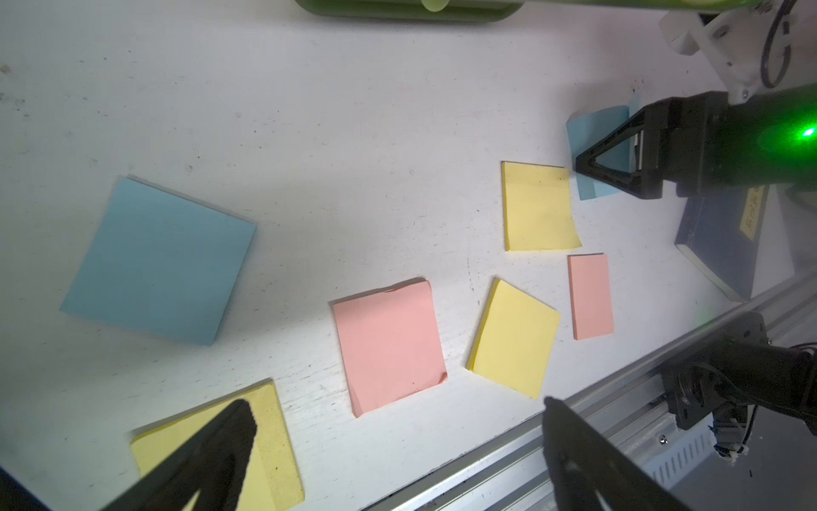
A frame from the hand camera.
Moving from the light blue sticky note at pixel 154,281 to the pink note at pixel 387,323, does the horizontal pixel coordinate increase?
yes
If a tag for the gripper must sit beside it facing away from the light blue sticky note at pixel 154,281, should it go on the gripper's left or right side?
right
